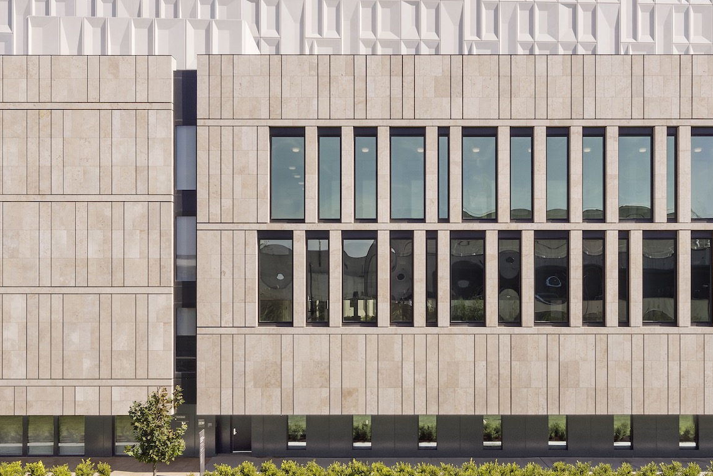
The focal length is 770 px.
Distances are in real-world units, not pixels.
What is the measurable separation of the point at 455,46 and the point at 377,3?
4.95 m

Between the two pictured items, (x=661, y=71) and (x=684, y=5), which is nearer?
(x=661, y=71)

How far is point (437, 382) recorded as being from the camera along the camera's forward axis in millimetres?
27429

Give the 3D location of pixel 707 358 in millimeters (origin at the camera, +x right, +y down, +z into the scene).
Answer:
(12202, 4272, 25621)

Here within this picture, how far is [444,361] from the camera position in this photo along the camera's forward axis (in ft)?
89.9

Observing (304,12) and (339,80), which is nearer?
(339,80)

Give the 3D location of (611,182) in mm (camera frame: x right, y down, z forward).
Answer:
(8965, -1918, 26089)

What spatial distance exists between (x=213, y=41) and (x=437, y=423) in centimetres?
2499

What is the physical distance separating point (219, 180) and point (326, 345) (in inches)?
270

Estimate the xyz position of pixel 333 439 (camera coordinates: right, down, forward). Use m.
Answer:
(-0.68, 7.29, 29.50)

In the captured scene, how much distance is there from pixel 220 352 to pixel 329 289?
4308mm

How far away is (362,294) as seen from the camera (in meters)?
28.1

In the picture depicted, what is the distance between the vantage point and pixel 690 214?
25817 mm

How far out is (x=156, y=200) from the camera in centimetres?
2890

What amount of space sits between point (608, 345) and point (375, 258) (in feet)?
28.8

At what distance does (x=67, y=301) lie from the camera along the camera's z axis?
97.0ft

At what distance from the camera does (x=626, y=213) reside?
86.3 feet

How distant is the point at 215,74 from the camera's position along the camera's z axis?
28234 mm

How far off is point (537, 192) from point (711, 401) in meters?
9.50

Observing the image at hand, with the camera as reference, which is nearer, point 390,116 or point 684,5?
point 390,116

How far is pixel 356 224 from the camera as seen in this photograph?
28001mm
